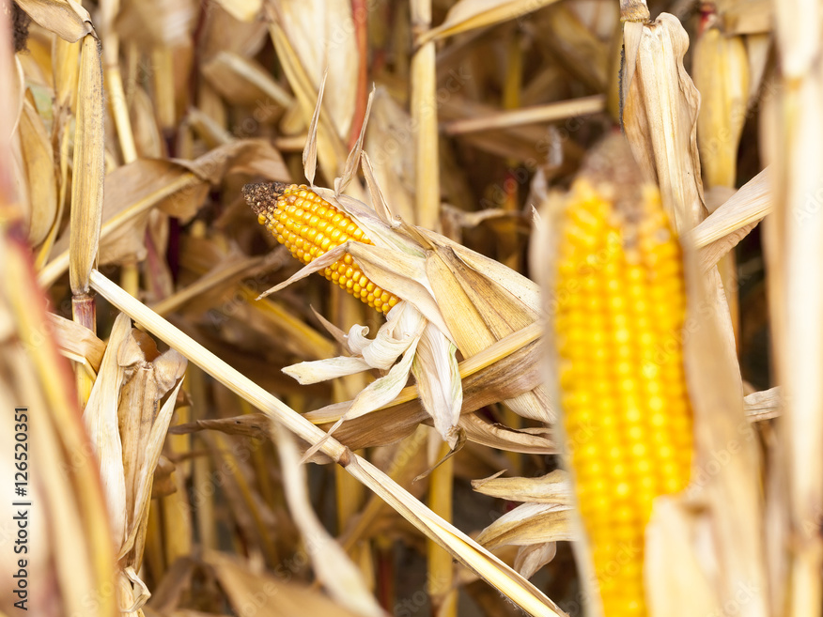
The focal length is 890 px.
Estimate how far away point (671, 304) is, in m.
0.418
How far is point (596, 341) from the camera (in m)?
0.417
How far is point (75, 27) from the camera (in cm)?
57.7
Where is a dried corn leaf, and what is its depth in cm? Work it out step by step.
Location: (87, 168)
Endpoints: (82, 292), (93, 37)
Size in pixels = √((93 - 82)² + (292 - 37)²) = 255 px
Physical size ≈ 16.4 cm
Depth = focal length × physical size / size in pixels = 890 × 16.4 / 255 = 57.2 cm
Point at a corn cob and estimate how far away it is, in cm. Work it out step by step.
Location: (315, 236)
Endpoints: (249, 183), (394, 305)
Size in pixels = √((394 - 249)² + (305 - 183)²) = 189 px
Physical size ≈ 13.1 cm
Depth = focal length × physical size / size in pixels = 890 × 13.1 / 189 = 61.7 cm
